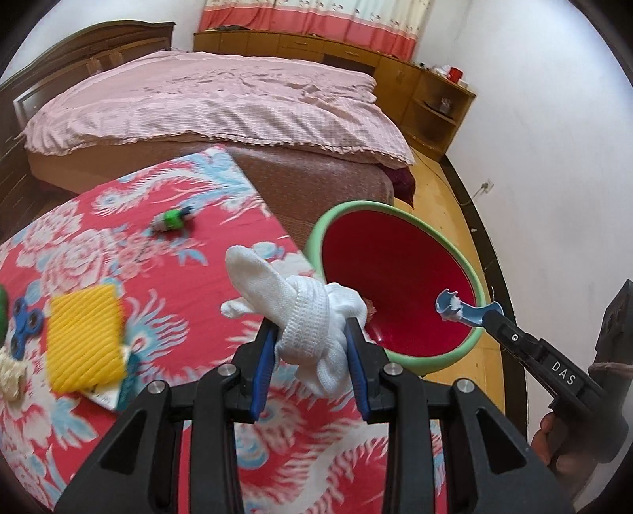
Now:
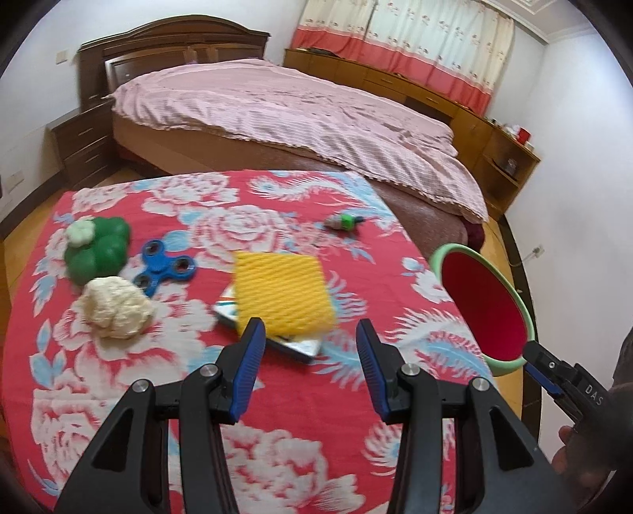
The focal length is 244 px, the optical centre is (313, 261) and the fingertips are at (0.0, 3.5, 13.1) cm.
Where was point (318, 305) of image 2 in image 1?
[102, 350]
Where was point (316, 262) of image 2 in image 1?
[111, 291]
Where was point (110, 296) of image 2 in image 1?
out of view
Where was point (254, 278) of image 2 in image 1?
[60, 328]
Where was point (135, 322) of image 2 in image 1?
[13, 384]
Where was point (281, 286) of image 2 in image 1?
[77, 332]
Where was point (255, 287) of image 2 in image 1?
[59, 338]
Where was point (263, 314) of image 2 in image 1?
[60, 370]
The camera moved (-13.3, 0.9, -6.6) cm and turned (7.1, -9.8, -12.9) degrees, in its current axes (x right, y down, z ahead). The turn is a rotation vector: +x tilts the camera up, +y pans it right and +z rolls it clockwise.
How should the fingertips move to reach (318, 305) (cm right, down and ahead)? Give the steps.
Same point in image 1: (102, 350)
Lens distortion: too large to triangulate
Depth ≈ 18.5 cm
Right of the camera = (x − centre x) × depth / focal length = (318 − 313) × 18.5 / 244 = 0.4 cm
Down from the camera = (y − centre y) × depth / focal length = (305 − 261) × 18.5 / 244 = 3.3 cm
Offset = (right, down, depth) − fingertips = (0.4, 3.3, 18.5) − (0.0, 3.5, 13.1) = (0.4, -0.2, 5.4) cm
Between the fingers? no
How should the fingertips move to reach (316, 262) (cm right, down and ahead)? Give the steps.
Same point in image 1: (111, 291)
Lens distortion: too large to triangulate
Depth ≈ 22.1 cm
Right of the camera = (x − centre x) × depth / focal length = (316 − 313) × 22.1 / 244 = 0.3 cm
Down from the camera = (y − centre y) × depth / focal length = (262 − 261) × 22.1 / 244 = 0.1 cm
Offset = (right, down, depth) − fingertips = (0.3, 0.1, 22.1) − (0.0, 3.5, 13.1) = (0.3, -3.4, 9.0) cm
Between the fingers? no
